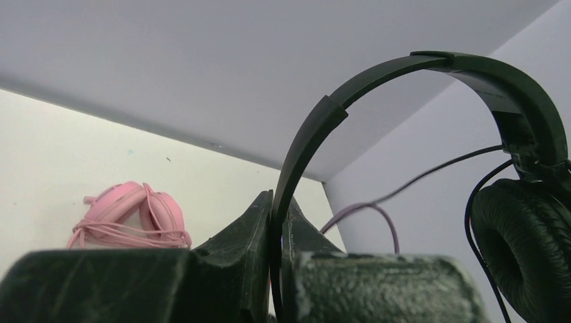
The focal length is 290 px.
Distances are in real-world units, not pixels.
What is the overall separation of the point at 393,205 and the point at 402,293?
93.8 cm

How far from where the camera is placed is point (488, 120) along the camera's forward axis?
77.0cm

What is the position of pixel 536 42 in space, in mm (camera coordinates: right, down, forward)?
(599, -298, 702)

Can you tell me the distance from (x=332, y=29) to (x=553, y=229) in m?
0.611

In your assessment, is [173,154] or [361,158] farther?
[361,158]

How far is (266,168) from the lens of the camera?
0.929m

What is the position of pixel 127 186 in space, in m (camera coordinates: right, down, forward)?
(-0.269, 0.035, 0.482)

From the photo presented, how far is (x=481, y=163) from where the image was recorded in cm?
75.5

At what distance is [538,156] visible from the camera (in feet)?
0.395

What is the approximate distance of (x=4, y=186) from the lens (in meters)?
0.458

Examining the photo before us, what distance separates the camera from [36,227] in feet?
1.488

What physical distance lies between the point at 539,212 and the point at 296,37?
1.957 feet

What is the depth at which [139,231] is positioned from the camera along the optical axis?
469 millimetres

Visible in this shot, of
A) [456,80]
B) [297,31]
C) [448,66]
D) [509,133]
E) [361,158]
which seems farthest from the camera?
[361,158]

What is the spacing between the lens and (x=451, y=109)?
851mm

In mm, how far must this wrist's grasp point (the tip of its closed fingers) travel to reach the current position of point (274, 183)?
764

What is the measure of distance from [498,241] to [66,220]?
23.29 inches

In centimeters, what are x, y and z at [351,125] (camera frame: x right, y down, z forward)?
(19.4, -12.3, 91.2)

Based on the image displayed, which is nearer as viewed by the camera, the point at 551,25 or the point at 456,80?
the point at 551,25

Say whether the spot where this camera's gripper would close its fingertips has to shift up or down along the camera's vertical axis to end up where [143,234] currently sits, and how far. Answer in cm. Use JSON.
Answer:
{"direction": "down", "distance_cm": 10.5}

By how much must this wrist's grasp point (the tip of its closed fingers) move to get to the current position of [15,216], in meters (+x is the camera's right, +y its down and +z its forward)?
(-0.418, 0.063, 0.296)

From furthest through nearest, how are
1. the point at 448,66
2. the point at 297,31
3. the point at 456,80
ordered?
1. the point at 456,80
2. the point at 297,31
3. the point at 448,66

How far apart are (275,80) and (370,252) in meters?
0.605

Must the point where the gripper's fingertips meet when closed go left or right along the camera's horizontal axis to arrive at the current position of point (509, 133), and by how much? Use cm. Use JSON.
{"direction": "right", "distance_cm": 10.1}

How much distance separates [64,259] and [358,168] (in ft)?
3.445

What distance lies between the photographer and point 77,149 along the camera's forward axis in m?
0.570

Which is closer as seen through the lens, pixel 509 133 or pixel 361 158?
pixel 509 133
